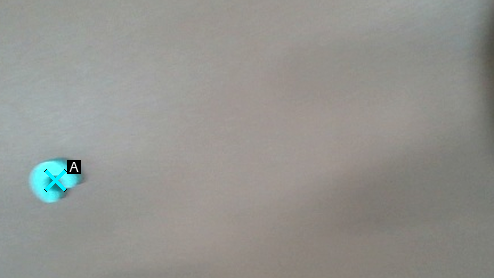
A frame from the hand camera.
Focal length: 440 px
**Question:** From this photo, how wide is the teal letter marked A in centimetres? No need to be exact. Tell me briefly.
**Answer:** In reality, the teal letter marked A is 3 cm wide.

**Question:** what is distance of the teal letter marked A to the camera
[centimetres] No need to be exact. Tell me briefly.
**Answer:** The distance between the lens and the teal letter marked A is 26 cm.

